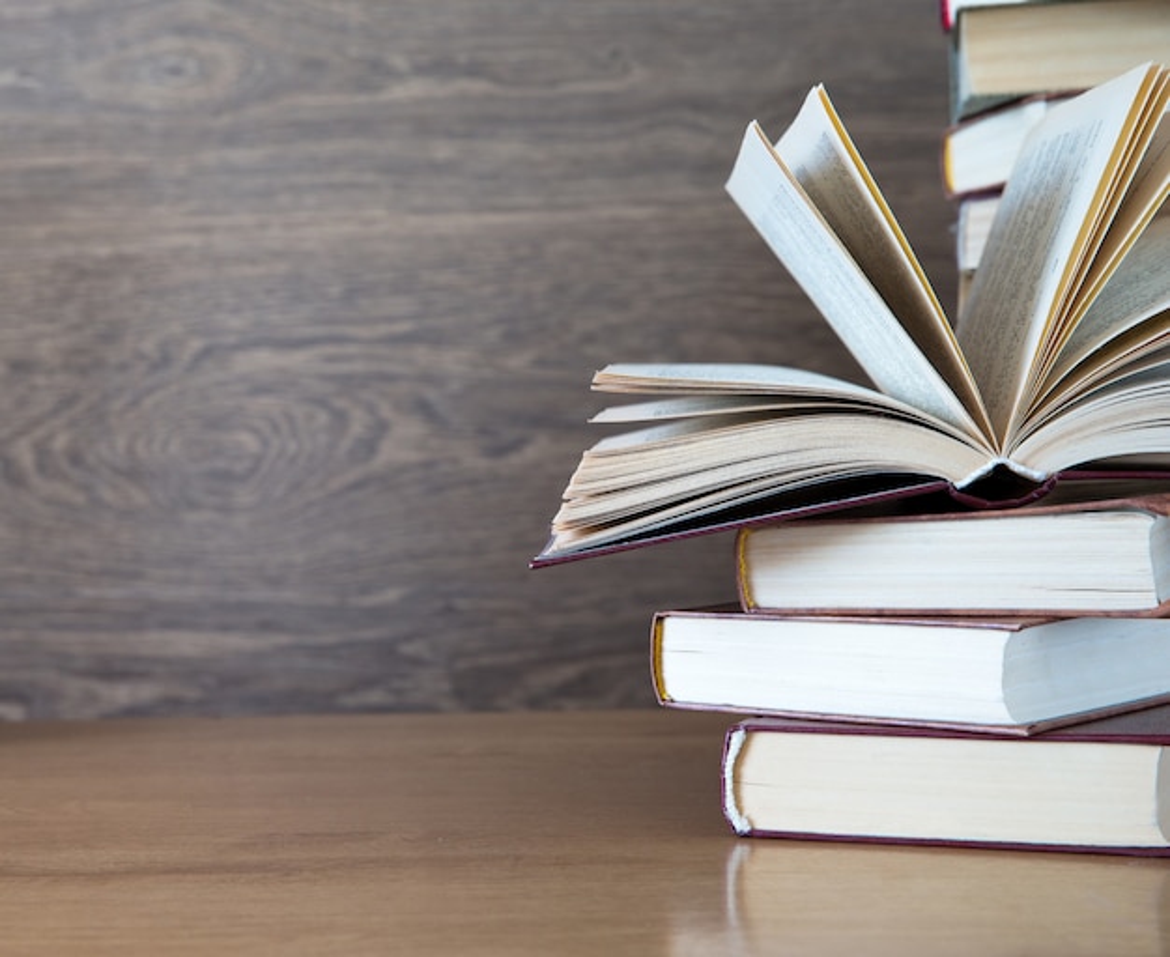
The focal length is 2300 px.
Prompt: In terms of distance to the camera, which is greater: the spot at pixel (x=214, y=582) or the book page at (x=1041, y=238)?
Response: the spot at pixel (x=214, y=582)

Prompt: Distance from the spot at pixel (x=214, y=582) to the book page at (x=1041, y=238) in m?
Response: 0.464m

Prompt: If you measured from the camera, would the spot at pixel (x=666, y=632) or the spot at pixel (x=443, y=199) be closer?
Response: the spot at pixel (x=666, y=632)

Prompt: From this vantage point, how far off is the spot at pixel (x=486, y=554) in m?
Response: 1.049m

Prompt: I need the actual distance from the spot at pixel (x=666, y=632) to the spot at pixel (x=486, y=554), not the on-screen one. Measure in m.
Response: 0.314m

